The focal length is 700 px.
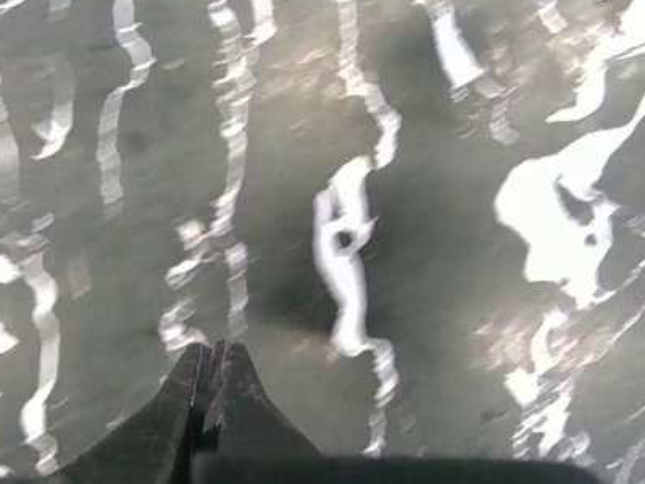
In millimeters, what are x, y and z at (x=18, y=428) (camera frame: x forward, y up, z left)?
(213, -60, 98)

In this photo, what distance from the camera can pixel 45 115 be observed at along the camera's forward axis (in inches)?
7.47

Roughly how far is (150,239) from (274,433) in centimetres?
11.4

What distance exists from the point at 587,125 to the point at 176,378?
11.6 centimetres

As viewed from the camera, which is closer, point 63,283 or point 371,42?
point 371,42

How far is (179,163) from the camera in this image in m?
0.188

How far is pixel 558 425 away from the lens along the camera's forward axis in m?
0.191

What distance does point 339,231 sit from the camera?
0.614 ft

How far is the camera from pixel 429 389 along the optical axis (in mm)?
194

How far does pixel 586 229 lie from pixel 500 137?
0.102ft

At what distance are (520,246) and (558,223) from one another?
11 mm

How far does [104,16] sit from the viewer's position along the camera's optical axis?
0.182m

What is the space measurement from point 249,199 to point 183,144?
0.076ft

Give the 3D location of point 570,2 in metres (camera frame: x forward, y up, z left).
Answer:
(0.169, 0.055, -0.056)

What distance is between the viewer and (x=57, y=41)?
0.607ft

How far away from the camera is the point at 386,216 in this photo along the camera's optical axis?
0.185 metres

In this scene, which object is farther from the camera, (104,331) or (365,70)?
(104,331)

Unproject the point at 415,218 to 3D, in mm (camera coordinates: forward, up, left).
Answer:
(184, 6, -23)

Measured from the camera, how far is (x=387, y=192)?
0.184m

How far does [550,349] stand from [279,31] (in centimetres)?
10.7

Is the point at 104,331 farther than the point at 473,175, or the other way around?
the point at 104,331
